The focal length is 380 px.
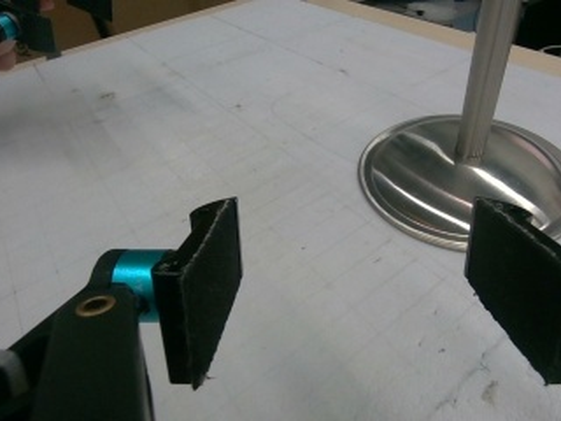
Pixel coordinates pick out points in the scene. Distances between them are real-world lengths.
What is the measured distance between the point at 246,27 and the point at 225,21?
0.156 ft

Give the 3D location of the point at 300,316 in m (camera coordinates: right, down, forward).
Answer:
(0.011, 0.055, 0.197)

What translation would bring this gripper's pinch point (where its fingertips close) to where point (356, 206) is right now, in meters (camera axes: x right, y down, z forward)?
(0.031, -0.009, 0.137)

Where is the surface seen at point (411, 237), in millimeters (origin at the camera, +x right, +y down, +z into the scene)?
(78, 16, 222)

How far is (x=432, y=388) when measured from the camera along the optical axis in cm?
16.0

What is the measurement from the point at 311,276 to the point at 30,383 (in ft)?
0.52

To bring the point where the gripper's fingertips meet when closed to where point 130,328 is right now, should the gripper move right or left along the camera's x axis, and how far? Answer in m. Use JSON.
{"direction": "left", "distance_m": 0.042}

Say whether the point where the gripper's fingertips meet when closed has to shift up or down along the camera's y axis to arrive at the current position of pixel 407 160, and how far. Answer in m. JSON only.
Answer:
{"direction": "up", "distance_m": 0.042}

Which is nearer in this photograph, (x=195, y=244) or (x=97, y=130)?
(x=195, y=244)

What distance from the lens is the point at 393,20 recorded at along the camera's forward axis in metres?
0.49

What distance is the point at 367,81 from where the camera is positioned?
374 mm

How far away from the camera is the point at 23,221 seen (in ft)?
0.95

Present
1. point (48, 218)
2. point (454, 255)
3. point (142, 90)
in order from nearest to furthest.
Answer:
point (454, 255)
point (48, 218)
point (142, 90)

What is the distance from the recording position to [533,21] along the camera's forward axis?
1.31 m

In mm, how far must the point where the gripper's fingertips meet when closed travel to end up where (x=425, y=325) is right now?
101

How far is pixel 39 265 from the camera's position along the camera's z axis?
253mm

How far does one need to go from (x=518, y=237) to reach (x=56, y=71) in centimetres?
57.3

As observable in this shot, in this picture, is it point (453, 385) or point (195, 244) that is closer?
point (195, 244)

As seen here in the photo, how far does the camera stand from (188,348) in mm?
71

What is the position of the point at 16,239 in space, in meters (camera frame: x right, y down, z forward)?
(-0.178, 0.020, 0.275)

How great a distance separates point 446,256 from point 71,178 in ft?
0.95

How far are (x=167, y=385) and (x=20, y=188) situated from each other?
229 mm

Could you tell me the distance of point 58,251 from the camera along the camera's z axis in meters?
0.26

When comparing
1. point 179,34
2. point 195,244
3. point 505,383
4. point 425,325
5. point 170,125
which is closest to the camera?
point 195,244

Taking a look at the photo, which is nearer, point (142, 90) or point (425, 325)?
point (425, 325)

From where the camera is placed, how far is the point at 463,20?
214.9 cm

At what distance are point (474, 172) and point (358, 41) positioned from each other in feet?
0.92
